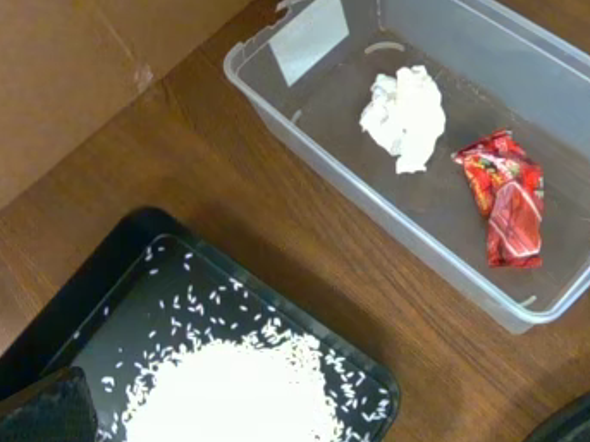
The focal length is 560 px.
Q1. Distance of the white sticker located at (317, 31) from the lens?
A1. 50.2cm

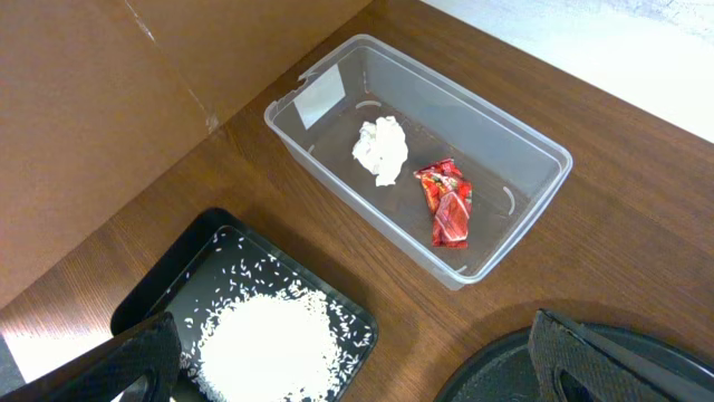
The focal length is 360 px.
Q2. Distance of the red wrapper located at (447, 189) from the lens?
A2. 43.9cm

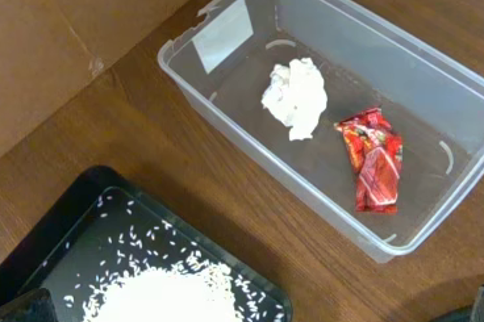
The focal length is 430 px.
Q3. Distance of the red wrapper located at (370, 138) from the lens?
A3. 44.2cm

